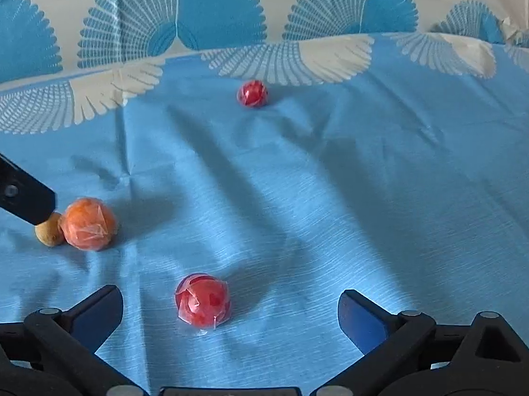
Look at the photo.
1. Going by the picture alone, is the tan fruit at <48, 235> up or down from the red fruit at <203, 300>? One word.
Up
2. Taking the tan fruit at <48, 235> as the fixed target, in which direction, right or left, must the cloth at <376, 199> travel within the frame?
Left
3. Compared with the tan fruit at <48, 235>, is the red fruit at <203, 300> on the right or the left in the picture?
Right
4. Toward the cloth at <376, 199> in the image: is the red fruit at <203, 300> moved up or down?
Up
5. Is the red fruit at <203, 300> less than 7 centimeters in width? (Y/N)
Y
